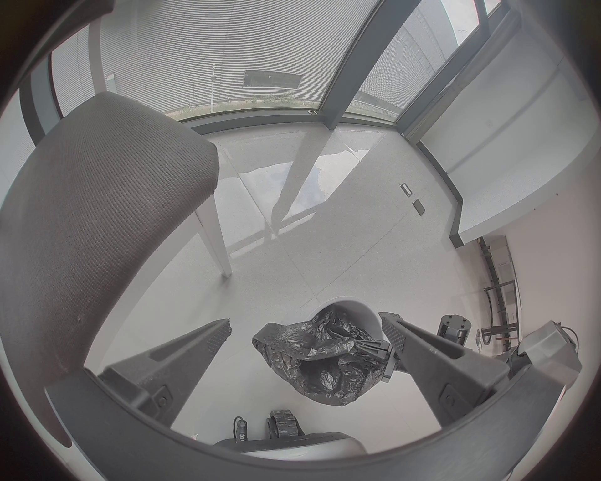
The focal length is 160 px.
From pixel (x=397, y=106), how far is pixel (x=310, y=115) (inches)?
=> Roughly 55.1in.
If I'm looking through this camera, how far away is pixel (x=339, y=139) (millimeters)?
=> Roughly 1015mm.
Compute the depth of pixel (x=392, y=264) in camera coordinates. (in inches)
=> The camera is 29.4in from pixel (x=392, y=264).
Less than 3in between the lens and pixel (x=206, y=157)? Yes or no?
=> No.
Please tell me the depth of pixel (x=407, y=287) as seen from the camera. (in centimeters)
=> Estimated at 73.1cm.
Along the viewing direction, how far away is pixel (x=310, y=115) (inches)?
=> 36.0in or so.
